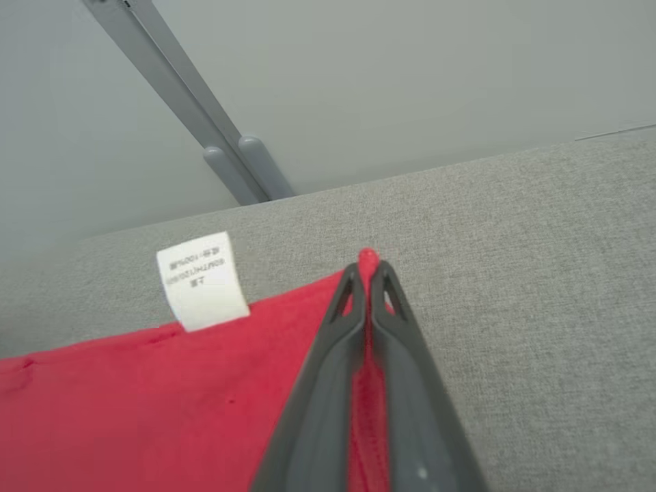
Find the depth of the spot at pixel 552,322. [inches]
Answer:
~6.5 inches
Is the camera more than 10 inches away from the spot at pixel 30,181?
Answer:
yes
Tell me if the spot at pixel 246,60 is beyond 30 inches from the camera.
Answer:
no
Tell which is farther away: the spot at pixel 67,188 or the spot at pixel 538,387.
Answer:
the spot at pixel 67,188
